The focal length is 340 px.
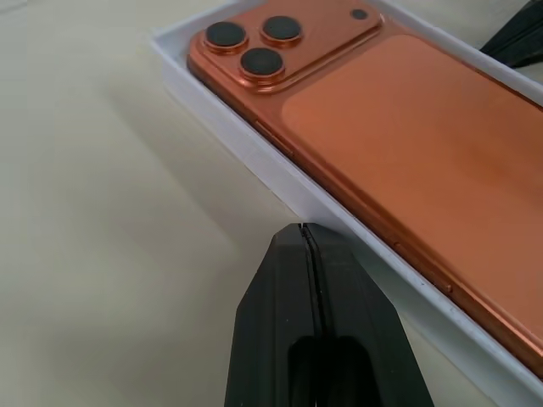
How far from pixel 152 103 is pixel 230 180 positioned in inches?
1.80

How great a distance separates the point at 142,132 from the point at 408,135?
0.088 meters

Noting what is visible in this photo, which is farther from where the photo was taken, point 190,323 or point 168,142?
point 168,142

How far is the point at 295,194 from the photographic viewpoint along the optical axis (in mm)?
96

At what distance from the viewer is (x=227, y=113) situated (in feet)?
0.361

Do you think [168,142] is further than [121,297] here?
Yes

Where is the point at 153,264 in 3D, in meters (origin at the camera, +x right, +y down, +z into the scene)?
(-0.034, 0.017, 0.096)

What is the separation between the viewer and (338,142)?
94mm

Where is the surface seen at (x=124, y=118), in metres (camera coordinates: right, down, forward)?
(-0.054, -0.032, 0.121)

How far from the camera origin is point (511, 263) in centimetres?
7.8

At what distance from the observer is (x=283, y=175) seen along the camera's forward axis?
0.316 feet

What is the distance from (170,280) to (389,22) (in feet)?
0.388

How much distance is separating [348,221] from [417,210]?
18 mm

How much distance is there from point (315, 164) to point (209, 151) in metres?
0.042

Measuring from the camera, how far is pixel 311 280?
65 mm

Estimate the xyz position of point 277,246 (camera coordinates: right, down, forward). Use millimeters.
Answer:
(1, 10, 77)

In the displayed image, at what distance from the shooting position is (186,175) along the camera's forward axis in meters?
0.111

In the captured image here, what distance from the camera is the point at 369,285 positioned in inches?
2.57

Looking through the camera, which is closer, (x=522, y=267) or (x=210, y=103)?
(x=522, y=267)

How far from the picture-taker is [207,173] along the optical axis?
0.364 ft
